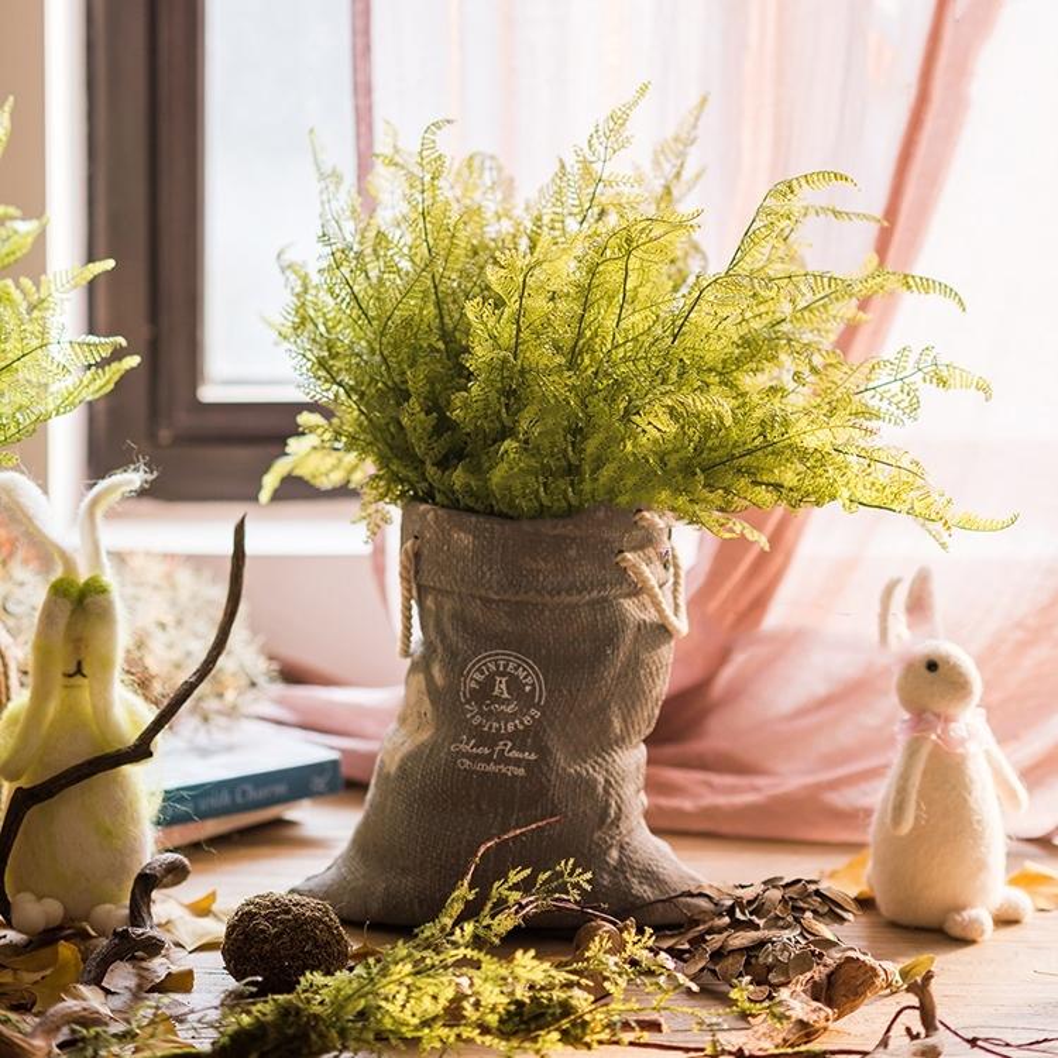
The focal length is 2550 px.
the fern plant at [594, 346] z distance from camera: 1.17 metres
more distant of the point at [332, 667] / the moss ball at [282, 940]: the point at [332, 667]
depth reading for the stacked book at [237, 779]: 1.37 metres
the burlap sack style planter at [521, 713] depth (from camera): 1.20 metres
